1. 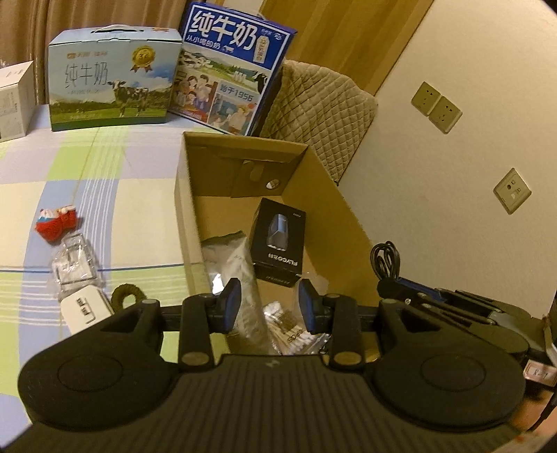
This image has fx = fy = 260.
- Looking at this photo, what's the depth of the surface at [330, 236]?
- 0.387 m
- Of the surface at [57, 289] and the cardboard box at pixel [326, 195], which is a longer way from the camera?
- The cardboard box at pixel [326, 195]
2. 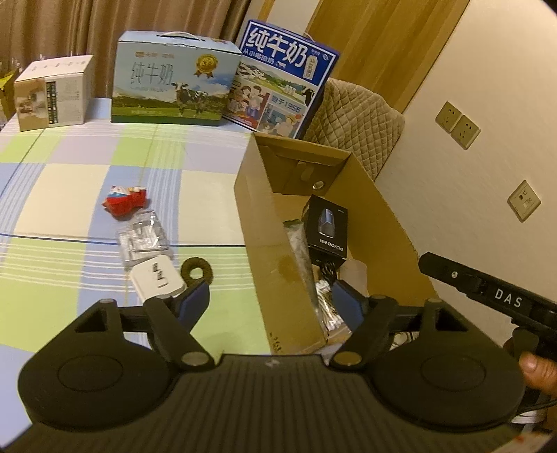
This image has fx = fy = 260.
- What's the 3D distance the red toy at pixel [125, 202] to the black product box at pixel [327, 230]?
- 0.327 m
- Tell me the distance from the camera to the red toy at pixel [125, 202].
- 0.343 m
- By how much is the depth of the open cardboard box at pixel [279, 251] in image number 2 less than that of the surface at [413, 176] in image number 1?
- 0.418 m
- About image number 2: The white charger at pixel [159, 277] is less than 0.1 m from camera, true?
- No
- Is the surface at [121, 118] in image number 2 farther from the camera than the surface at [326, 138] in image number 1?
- No
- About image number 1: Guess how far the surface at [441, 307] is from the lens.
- 0.148 m
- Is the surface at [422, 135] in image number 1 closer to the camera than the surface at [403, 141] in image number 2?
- Yes
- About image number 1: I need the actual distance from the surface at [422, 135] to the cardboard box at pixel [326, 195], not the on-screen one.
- 0.513 m
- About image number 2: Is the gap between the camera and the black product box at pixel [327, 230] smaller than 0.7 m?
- Yes
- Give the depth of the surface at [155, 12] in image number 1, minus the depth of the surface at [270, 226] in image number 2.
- 0.556 m
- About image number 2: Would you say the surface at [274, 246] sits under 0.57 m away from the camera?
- Yes
